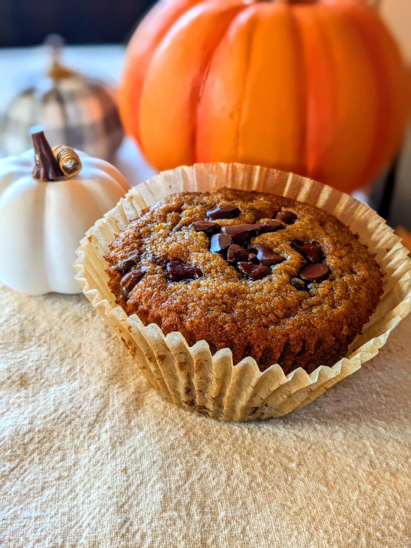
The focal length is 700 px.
- the pumpkin chocolate chip muffin at column 248, row 276 size along longest axis: 2.8 in
- the brown pumpkin stem at column 45, row 160 estimated length: 0.6 in
- the pumpkin chocolate chip muffin at column 248, row 276 camera range: 7.3 in
- the chocolate chip at column 182, row 270 distance from lens: 7.3 in
